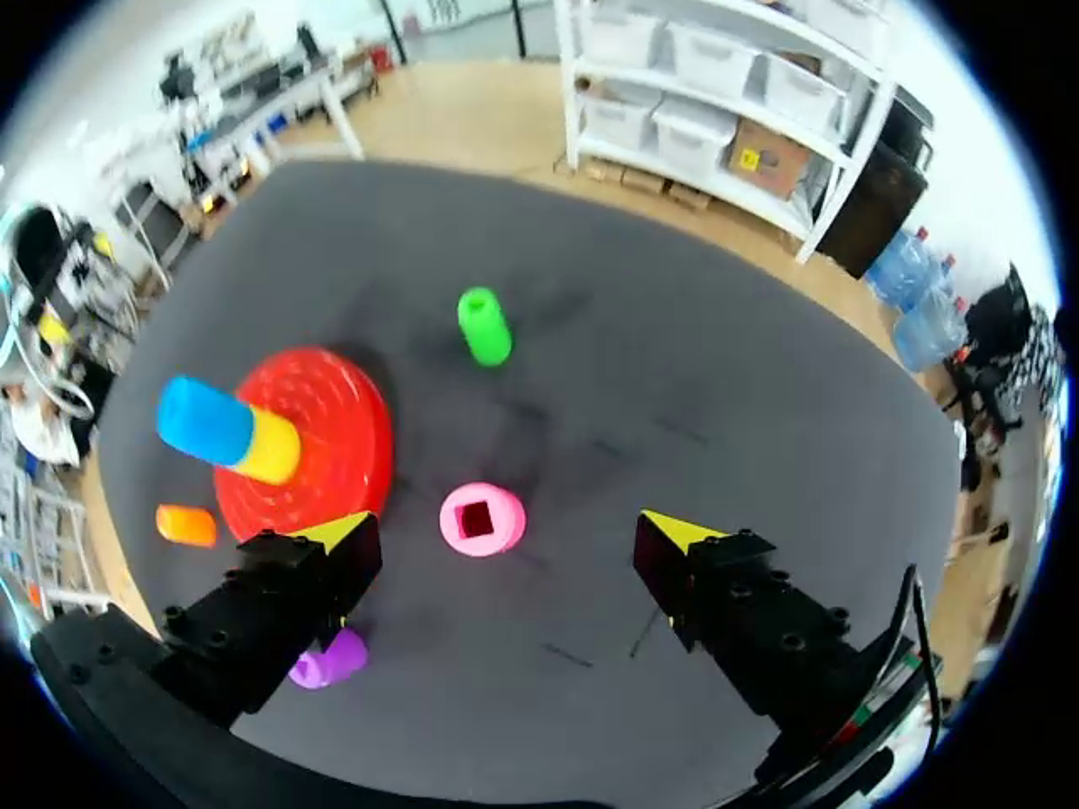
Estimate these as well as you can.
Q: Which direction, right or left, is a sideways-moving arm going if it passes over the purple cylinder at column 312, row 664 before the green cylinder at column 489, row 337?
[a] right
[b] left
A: [a] right
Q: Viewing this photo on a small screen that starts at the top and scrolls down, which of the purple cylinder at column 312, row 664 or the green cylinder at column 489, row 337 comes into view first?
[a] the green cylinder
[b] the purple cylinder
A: [a] the green cylinder
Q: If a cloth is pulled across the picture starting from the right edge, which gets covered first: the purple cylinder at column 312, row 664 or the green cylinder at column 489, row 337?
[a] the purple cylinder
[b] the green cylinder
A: [b] the green cylinder
